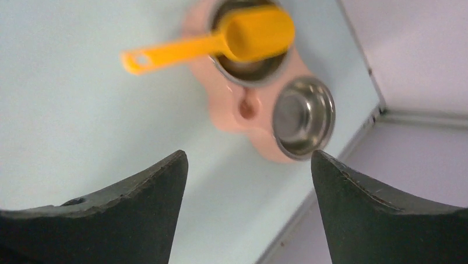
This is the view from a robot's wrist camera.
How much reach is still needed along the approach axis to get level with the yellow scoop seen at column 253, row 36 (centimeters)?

Around 21.7 cm forward.

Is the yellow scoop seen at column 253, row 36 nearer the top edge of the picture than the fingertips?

Yes.

